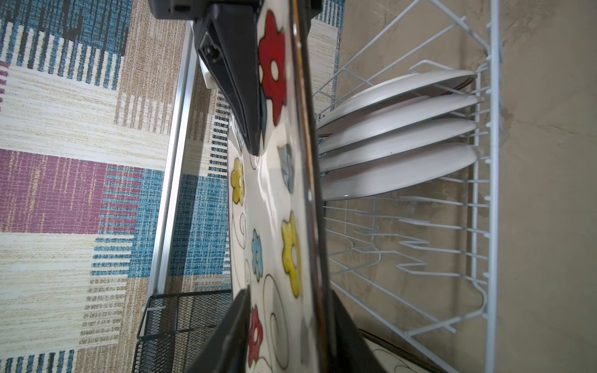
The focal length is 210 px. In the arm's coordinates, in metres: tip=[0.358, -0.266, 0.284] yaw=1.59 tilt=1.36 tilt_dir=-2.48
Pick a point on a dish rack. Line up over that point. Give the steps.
Dish rack: at (359, 233)
Going straight down, the gripper lands at: (581, 291)
Gap right in the picture: about -0.258 m
Gap up in the picture: about 0.094 m
Picture right, in the arm's axes = (cos(yaw), sin(yaw)) = (cos(1.59), sin(1.59)) = (-0.019, 1.000)
Picture up, in the arm's axes = (-sin(yaw), cos(yaw)) = (-1.000, -0.019)
Move = gap right * picture right + gap up * picture up = -0.258 * (-0.019, 1.000) + 0.094 * (-1.000, -0.019) = (-0.089, -0.260) m
New position = tip + move = (0.358, -0.266) + (-0.089, -0.260) = (0.269, -0.526) m
Distance to move = sqrt((-0.089)^2 + (-0.260)^2) = 0.275 m
Lined up before moving (within 0.02 m)? 0.275 >= 0.02, so no
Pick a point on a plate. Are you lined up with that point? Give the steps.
Plate: at (411, 137)
Going straight down, the gripper lands at: (581, 291)
Gap right in the picture: about 0.003 m
Gap up in the picture: about 0.107 m
Picture right, in the arm's axes = (cos(yaw), sin(yaw)) = (cos(1.59), sin(1.59)) = (-0.019, 1.000)
Picture up, in the arm's axes = (-sin(yaw), cos(yaw)) = (-1.000, -0.019)
Move = gap right * picture right + gap up * picture up = 0.003 * (-0.019, 1.000) + 0.107 * (-1.000, -0.019) = (-0.107, 0.001) m
New position = tip + move = (0.358, -0.266) + (-0.107, 0.001) = (0.251, -0.265) m
Distance to move = sqrt((-0.107)^2 + 0.001^2) = 0.107 m
Lined up (within 0.02 m)? 0.107 >= 0.02, so no
